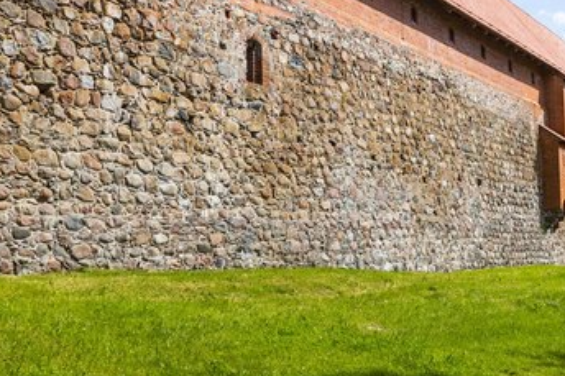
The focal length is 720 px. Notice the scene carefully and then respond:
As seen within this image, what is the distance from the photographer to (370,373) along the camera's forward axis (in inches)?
237

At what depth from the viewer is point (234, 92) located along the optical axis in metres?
11.4

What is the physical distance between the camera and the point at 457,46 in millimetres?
18101

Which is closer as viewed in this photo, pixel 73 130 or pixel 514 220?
pixel 73 130

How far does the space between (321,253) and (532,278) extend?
547 centimetres

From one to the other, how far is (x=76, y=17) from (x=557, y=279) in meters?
11.3

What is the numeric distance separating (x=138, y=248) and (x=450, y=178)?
9566 millimetres

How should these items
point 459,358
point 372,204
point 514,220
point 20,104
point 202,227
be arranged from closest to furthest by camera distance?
point 459,358 < point 20,104 < point 202,227 < point 372,204 < point 514,220

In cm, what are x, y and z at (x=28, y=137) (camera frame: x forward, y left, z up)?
(864, 296, 60)

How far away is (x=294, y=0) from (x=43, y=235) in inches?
252

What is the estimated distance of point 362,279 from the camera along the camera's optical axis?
1183 cm

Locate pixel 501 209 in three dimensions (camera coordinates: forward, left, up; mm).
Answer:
(19421, -5958, -581)

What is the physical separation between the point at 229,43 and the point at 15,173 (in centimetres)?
419

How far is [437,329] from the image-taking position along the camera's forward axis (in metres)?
8.22

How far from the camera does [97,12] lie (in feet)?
31.1

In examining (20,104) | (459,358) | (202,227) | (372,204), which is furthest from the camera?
(372,204)

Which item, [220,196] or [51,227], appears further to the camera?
[220,196]

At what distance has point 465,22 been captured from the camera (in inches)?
727

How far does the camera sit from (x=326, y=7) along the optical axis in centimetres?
1356

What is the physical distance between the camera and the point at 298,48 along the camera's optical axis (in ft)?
42.0

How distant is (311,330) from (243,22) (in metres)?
6.00

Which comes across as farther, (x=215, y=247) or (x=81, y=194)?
(x=215, y=247)

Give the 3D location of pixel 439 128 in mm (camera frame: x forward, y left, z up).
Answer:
(16835, -3700, 1392)
